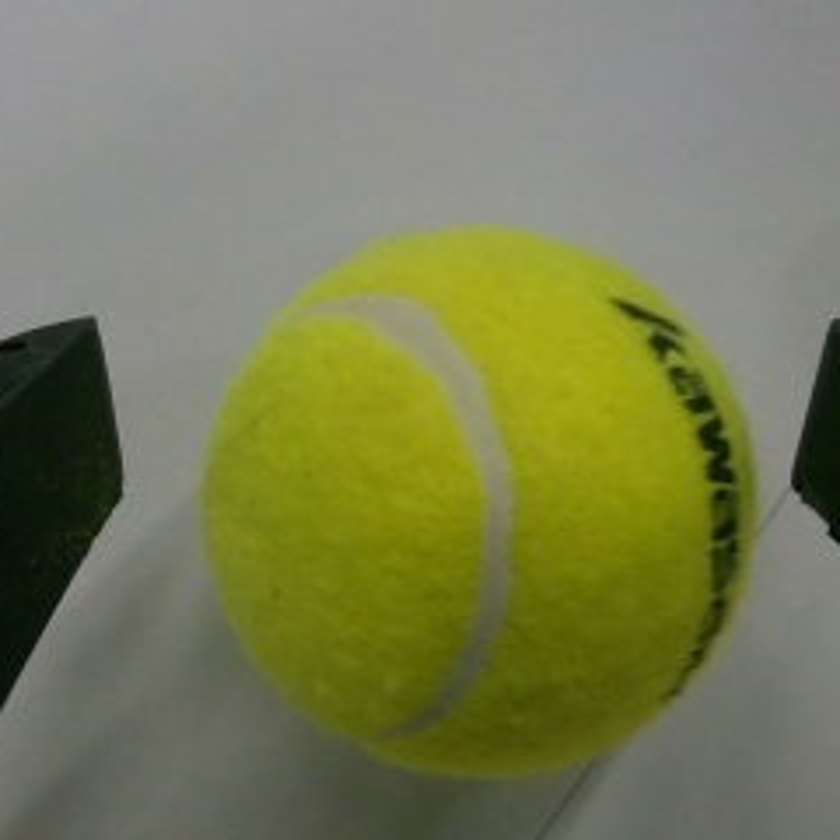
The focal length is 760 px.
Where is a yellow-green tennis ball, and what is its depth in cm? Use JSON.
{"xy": [477, 484], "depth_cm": 6.7}
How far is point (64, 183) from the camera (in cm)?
14.7
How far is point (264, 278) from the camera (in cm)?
14.4
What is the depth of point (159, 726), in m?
0.111
